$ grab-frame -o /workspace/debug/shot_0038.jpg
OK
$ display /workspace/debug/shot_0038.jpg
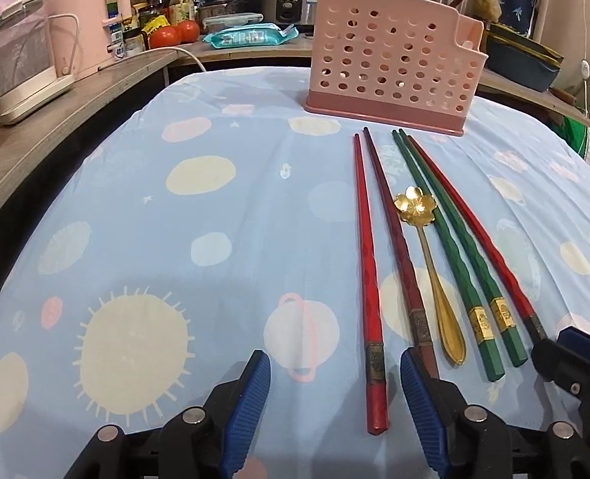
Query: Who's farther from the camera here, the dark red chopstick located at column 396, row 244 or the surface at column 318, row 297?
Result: dark red chopstick located at column 396, row 244
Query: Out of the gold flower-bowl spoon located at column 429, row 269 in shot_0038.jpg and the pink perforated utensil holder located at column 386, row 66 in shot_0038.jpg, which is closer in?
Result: gold flower-bowl spoon
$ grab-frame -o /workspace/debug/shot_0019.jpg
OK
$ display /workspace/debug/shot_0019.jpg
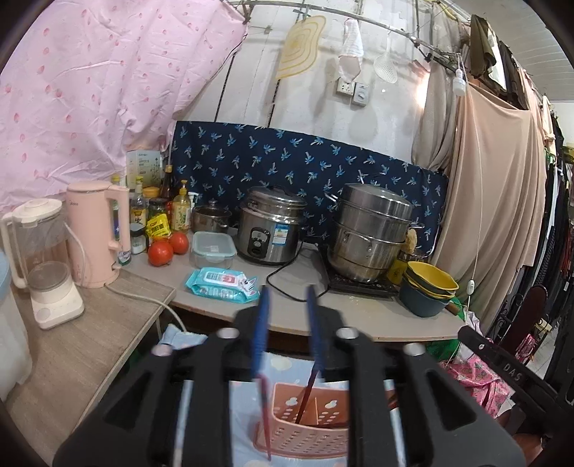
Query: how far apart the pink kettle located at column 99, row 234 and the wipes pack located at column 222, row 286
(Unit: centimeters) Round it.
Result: 35
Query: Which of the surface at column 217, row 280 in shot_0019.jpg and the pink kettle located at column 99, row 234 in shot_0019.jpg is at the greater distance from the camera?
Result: surface at column 217, row 280 in shot_0019.jpg
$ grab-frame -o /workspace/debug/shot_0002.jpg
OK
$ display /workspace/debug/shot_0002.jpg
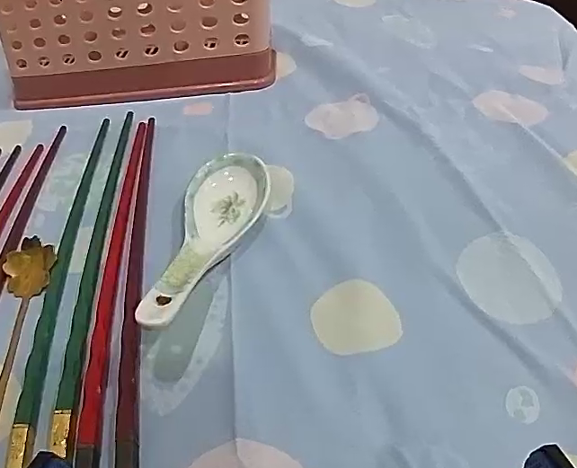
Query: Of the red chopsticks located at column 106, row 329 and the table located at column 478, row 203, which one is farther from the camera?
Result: table
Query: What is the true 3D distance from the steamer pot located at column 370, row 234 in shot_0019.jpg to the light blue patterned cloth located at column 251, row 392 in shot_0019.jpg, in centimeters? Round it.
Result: 56
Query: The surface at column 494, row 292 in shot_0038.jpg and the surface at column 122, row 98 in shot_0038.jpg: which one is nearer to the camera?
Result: surface at column 494, row 292 in shot_0038.jpg
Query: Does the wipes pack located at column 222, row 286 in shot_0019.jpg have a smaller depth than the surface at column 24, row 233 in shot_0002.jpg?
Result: No
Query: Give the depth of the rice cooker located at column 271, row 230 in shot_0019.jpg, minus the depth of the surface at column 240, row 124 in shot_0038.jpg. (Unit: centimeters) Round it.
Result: 47
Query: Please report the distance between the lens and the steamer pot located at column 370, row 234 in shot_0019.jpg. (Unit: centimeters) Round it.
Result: 68
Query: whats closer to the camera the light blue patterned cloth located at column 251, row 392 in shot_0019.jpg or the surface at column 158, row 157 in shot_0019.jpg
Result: light blue patterned cloth located at column 251, row 392 in shot_0019.jpg
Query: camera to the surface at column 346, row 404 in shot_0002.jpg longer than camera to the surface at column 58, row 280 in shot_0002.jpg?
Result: No
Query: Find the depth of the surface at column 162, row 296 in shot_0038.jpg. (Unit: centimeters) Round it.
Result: 15
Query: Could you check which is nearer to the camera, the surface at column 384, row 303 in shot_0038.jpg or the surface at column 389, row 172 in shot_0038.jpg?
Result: surface at column 384, row 303 in shot_0038.jpg
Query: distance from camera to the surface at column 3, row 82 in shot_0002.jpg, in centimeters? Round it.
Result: 39
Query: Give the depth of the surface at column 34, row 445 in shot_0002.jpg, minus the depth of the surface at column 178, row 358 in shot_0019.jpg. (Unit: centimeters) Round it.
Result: 10
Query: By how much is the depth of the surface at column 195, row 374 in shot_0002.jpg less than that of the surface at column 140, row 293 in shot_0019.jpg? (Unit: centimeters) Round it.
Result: 24
